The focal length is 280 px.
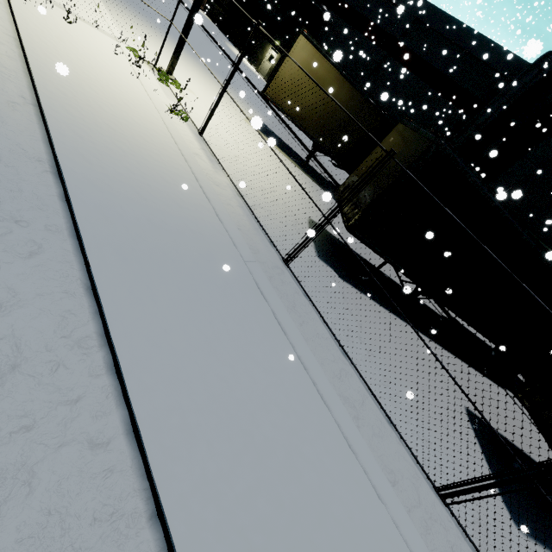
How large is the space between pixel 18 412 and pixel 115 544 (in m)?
1.24

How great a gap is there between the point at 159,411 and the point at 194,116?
360 inches

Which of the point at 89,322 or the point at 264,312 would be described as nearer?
the point at 89,322

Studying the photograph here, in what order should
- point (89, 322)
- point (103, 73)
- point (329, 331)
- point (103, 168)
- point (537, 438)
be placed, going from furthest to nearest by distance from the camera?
point (537, 438)
point (103, 73)
point (329, 331)
point (103, 168)
point (89, 322)

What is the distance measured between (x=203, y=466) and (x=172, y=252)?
2.78 metres

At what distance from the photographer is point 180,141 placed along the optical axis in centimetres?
663

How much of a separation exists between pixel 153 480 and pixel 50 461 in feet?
2.68

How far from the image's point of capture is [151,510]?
2.29 m

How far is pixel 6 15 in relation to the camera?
226 inches

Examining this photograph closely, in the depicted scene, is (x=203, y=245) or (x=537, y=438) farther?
(x=537, y=438)

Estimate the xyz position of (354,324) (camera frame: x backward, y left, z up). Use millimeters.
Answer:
(-6750, -1930, -1192)

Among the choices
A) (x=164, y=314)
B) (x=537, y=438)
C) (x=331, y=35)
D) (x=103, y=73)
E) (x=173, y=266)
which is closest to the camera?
(x=164, y=314)

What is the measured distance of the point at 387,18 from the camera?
20906 mm

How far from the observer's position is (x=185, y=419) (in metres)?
2.76

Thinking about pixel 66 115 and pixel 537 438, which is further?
pixel 537 438

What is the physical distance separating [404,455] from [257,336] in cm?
335

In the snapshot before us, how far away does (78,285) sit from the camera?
3.10 m

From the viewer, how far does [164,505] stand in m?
2.24

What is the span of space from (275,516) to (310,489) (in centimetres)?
58

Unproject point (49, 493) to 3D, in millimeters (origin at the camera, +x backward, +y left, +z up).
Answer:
(-2004, 1644, -1581)

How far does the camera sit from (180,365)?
3086mm

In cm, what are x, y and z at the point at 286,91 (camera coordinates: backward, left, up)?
(-1220, -48, 814)

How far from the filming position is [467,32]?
1759 cm
